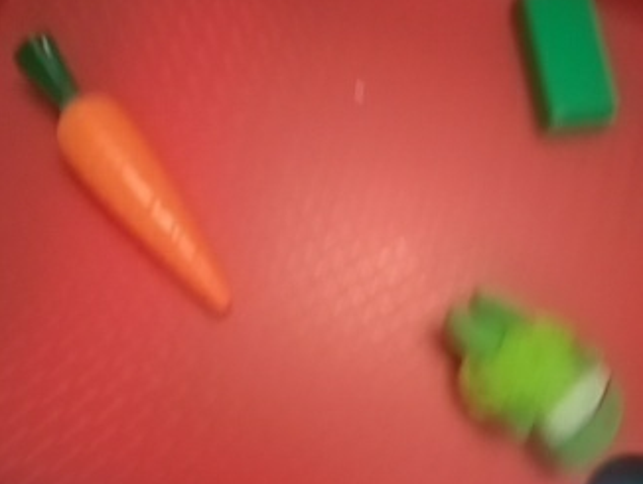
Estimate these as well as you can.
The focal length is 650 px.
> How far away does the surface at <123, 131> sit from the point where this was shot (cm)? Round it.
roughly 25 cm
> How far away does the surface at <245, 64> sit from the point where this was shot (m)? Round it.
roughly 0.27 m
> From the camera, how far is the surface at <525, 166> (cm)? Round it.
roughly 27 cm
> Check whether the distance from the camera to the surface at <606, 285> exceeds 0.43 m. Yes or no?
no
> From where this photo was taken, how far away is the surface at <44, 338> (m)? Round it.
roughly 0.25 m
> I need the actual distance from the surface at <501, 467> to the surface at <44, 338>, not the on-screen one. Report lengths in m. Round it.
roughly 0.18 m
